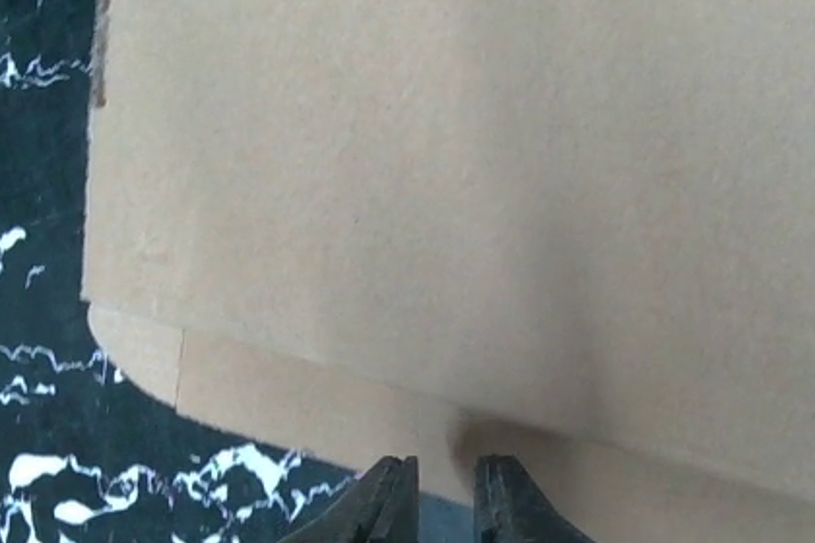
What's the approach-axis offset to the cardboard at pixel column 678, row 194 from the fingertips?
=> 1.1 centimeters
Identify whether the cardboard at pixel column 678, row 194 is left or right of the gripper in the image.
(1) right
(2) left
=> (1)
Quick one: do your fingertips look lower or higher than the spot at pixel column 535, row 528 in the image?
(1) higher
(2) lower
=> (1)
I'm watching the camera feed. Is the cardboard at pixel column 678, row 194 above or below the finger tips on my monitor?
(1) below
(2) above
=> (2)
